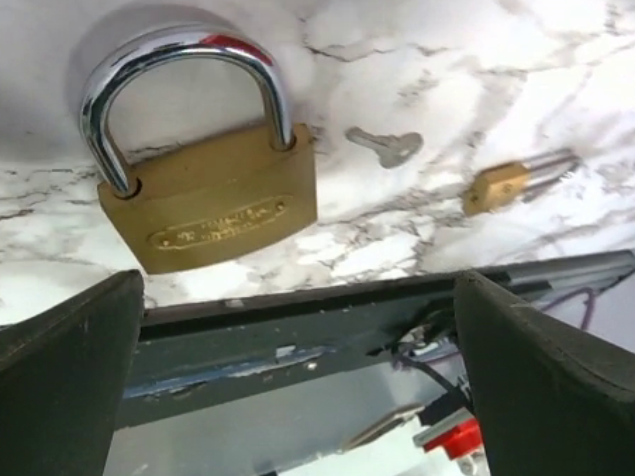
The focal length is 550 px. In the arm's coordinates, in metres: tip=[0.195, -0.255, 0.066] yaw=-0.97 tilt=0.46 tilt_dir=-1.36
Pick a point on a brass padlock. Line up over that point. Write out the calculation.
Brass padlock: at (221, 197)
Spot straight below the gripper: (240, 158)
Offset right in the image ≈ -0.009 m
Offset up in the image ≈ -0.008 m
Image right, in the arm's axes = (cos(yaw), sin(yaw)) = (cos(-0.97), sin(-0.97)) = (0.565, -0.825)
Image up, in the arm's axes = (-sin(yaw), cos(yaw)) = (0.825, 0.565)
Move = offset right · image right + offset up · image up = -0.009 · (0.565, -0.825) + (-0.008) · (0.825, 0.565) = (-0.012, 0.003) m
New position = tip + move = (0.195, -0.255) + (-0.012, 0.003) = (0.183, -0.252) m
Distance to move = √((-0.012)² + 0.003²) = 0.012 m
Lined up before the move (within 0.02 m)? 0.012 < 0.02, so yes
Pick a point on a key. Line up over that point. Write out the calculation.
Key: at (393, 151)
Spot straight below the gripper: (240, 158)
Offset right in the image ≈ 0.064 m
Offset up in the image ≈ -0.045 m
Image right, in the arm's axes = (cos(yaw), sin(yaw)) = (cos(-0.97), sin(-0.97)) = (0.565, -0.825)
Image up, in the arm's axes = (-sin(yaw), cos(yaw)) = (0.825, 0.565)
Move = offset right · image right + offset up · image up = 0.064 · (0.565, -0.825) + (-0.045) · (0.825, 0.565) = (-0.001, -0.078) m
New position = tip + move = (0.195, -0.255) + (-0.001, -0.078) = (0.194, -0.333) m
Distance to move = √((-0.001)² + (-0.078)²) = 0.078 m
Lined up before the move (within 0.02 m)? 0.078 ≥ 0.02, so no
